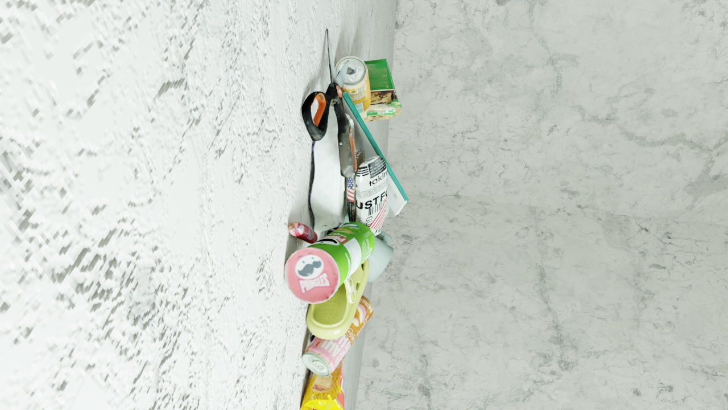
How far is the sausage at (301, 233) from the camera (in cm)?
70.6
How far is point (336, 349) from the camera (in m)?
0.86
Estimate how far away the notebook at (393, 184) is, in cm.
91.8
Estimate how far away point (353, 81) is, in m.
0.91
